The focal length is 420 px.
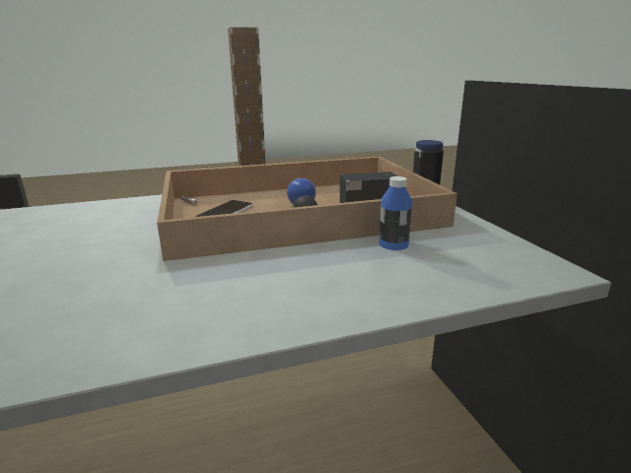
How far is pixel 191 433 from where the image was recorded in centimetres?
147.4

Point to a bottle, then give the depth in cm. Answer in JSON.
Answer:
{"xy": [395, 216], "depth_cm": 78.4}

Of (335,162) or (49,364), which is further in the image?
(335,162)

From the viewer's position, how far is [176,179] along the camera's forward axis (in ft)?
3.63

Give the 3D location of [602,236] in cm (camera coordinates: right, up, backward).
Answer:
(65.2, 0.1, -96.3)

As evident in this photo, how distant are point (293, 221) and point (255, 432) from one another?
98.3 centimetres

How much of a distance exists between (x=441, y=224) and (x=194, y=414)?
3.849ft

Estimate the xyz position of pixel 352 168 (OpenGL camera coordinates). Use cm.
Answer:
(10.7, 19.8, -122.8)

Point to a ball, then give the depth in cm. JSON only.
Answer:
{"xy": [300, 189], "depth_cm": 100.1}

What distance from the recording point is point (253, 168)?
1150mm

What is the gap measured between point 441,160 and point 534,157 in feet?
0.92

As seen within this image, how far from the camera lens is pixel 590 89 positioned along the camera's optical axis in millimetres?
948

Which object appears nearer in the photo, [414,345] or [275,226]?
[275,226]

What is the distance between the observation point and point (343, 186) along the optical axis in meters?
1.00

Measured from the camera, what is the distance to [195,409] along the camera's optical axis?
61.98 inches

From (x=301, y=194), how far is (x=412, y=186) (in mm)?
282

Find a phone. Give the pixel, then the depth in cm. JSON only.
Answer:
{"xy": [228, 208], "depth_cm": 101.7}

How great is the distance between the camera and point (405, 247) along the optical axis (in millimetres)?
816

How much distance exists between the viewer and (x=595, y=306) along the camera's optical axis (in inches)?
39.55

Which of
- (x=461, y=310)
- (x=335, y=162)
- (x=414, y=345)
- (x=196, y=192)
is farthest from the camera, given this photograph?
(x=414, y=345)
